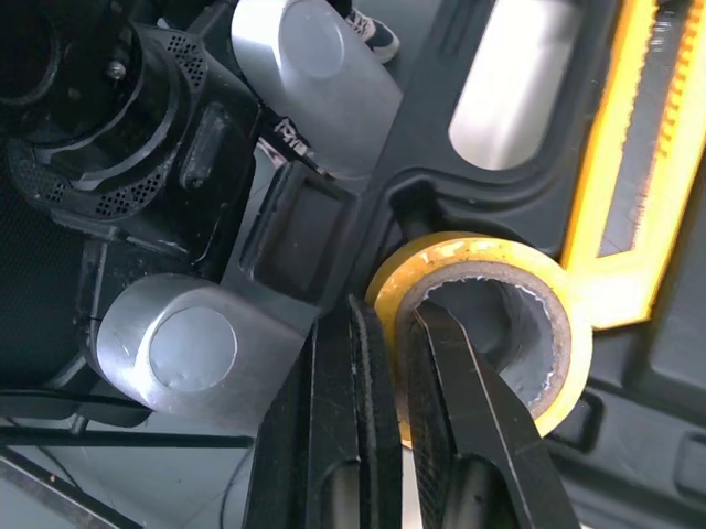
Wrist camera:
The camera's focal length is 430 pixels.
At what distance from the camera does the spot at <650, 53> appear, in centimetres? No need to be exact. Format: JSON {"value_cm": 12}
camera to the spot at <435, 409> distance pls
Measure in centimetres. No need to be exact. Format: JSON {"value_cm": 7}
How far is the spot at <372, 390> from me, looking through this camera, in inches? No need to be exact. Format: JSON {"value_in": 3}
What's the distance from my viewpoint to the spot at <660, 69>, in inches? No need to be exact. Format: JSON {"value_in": 5}
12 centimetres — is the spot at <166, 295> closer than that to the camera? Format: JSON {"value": false}
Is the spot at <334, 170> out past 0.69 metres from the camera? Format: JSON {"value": false}
